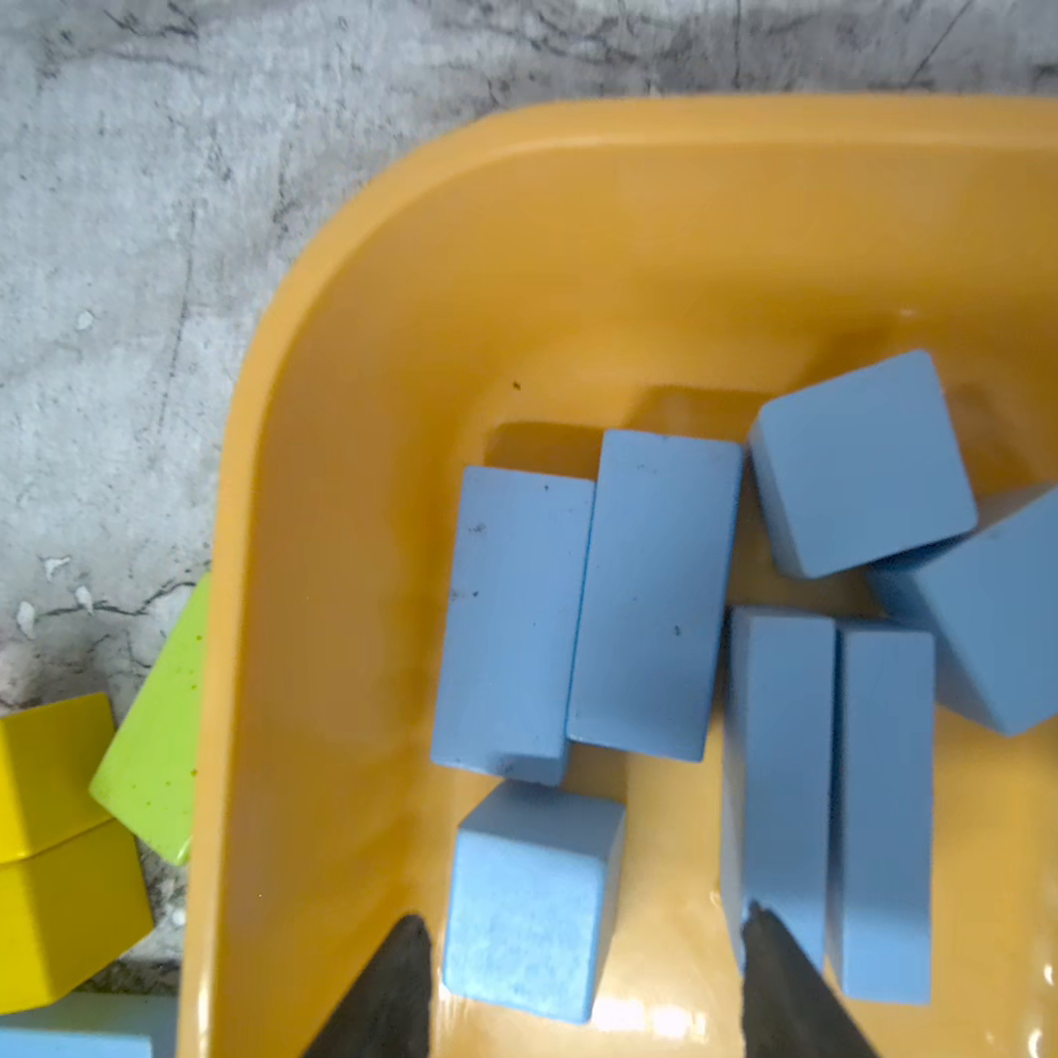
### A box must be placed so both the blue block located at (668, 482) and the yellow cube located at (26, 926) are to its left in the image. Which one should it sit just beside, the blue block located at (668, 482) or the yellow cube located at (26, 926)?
the blue block

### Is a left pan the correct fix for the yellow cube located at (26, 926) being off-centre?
yes

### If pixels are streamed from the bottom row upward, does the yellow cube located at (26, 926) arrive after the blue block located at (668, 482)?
no

